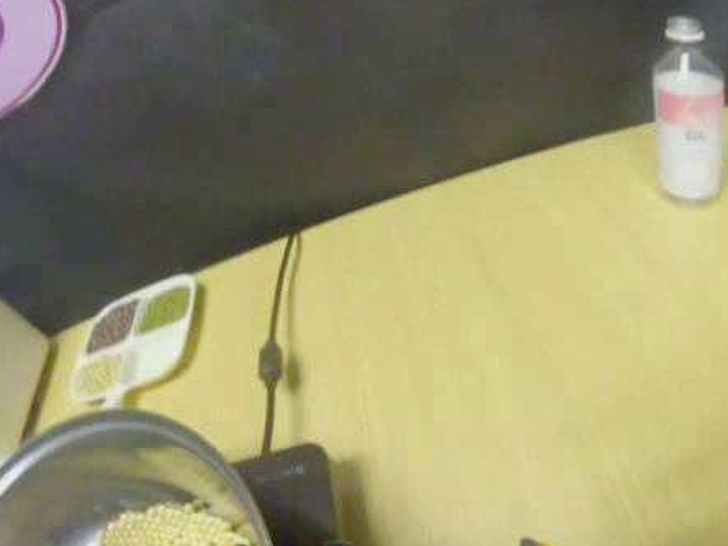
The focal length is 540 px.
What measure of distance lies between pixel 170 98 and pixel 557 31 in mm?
416

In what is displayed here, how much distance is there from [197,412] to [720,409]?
39.4 cm

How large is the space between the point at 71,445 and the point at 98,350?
24.2 centimetres

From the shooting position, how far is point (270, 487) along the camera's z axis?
26.7cm

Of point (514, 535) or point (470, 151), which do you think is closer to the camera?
point (514, 535)

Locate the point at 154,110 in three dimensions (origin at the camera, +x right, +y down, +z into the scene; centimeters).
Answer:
(-22.4, -20.5, 51.3)

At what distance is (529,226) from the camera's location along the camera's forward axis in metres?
0.471

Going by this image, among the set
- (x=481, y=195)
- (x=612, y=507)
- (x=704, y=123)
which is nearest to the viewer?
(x=612, y=507)

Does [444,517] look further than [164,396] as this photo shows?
No

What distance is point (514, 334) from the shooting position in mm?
371

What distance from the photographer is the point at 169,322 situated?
1.586 feet

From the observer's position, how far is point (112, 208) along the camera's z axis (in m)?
0.580

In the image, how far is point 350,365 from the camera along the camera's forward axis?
1.302 ft

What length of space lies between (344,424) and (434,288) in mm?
156

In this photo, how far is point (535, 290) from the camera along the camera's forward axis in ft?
1.314

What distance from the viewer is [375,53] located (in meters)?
0.502

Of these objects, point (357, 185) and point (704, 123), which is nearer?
point (704, 123)

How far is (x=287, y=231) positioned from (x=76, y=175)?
0.889ft

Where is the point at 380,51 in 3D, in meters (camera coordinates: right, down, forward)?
(0.015, -0.263, 0.502)

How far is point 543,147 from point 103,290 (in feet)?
1.953

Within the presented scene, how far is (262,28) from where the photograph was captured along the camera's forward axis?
47.1 cm

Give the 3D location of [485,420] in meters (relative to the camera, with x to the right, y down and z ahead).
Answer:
(0.078, 0.107, 0.319)

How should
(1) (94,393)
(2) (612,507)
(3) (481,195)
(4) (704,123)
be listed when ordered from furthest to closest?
(3) (481,195) → (1) (94,393) → (4) (704,123) → (2) (612,507)
